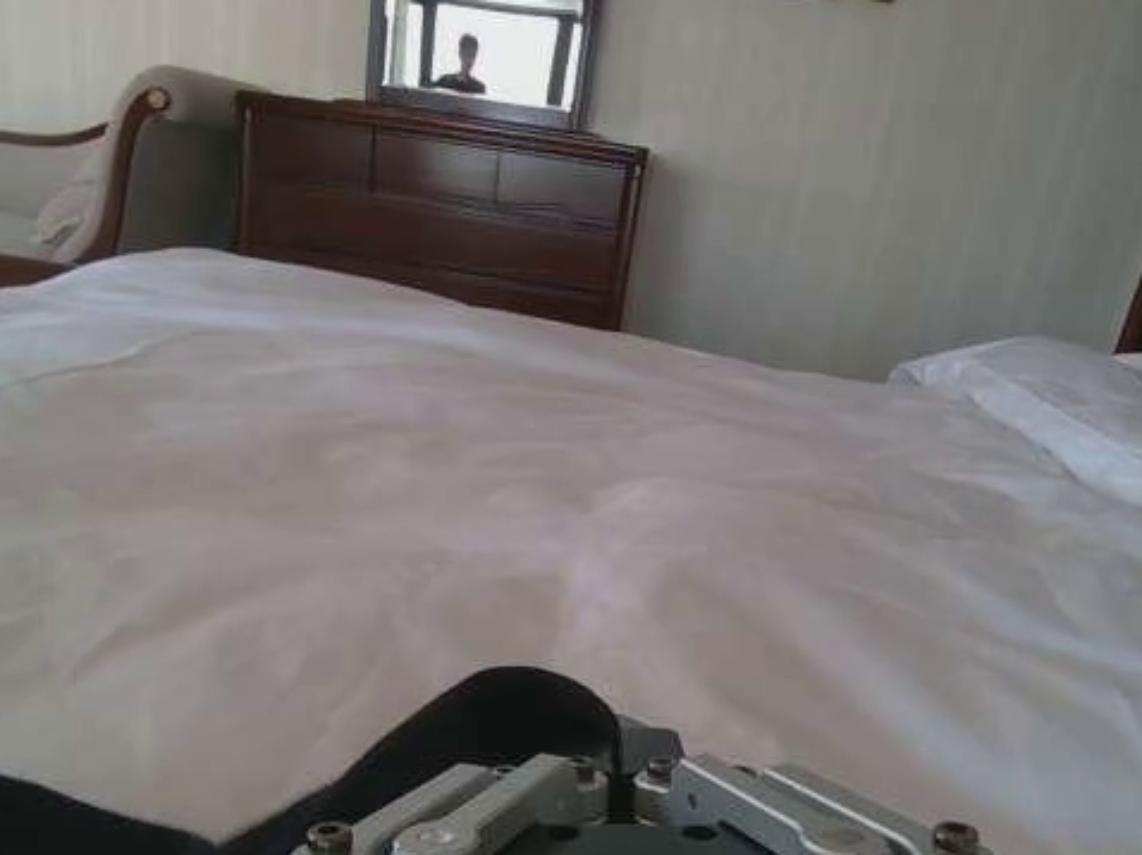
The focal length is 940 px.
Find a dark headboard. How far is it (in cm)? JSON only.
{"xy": [490, 213], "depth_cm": 263.0}
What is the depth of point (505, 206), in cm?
262.1
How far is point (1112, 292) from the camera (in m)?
2.945
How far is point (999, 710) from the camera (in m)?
0.406
